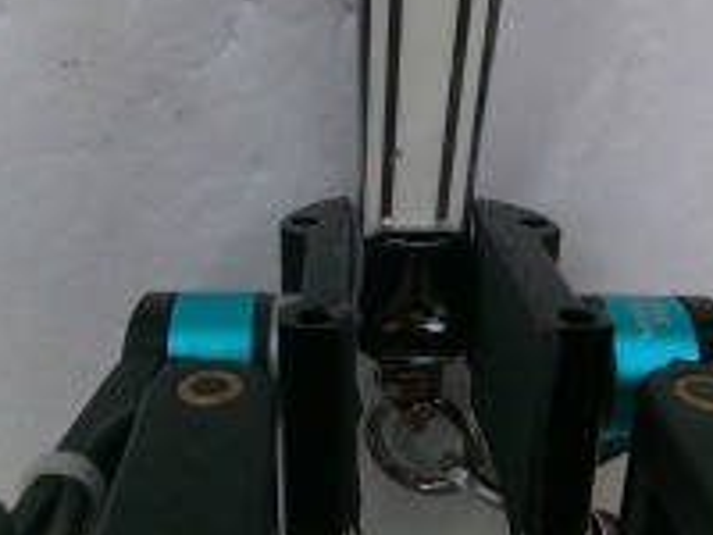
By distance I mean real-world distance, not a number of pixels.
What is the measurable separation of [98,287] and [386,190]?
0.051 metres

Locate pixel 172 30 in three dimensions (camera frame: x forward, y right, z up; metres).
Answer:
(0.105, -0.026, 0.033)

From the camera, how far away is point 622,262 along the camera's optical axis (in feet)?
0.369

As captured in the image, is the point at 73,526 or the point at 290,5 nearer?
the point at 73,526

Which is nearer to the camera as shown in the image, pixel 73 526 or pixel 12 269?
pixel 73 526

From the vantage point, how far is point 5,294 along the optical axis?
115 millimetres

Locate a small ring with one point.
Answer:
(411, 444)

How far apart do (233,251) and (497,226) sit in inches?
1.67

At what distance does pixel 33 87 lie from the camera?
0.352ft

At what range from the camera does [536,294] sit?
7.5 centimetres

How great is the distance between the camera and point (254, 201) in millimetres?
111

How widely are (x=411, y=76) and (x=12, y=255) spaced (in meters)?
0.067

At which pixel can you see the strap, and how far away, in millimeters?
[433, 16], 80 millimeters

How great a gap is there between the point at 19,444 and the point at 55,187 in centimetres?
4.1

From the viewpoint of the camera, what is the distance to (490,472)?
101 mm

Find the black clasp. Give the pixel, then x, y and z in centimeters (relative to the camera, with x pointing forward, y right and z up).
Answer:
(411, 283), at (8.9, 0.6, -0.2)

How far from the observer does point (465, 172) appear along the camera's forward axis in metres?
0.088

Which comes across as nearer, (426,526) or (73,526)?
(73,526)

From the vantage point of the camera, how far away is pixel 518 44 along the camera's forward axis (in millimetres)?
105

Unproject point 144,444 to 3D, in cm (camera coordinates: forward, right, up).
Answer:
(6.1, -1.7, -1.4)
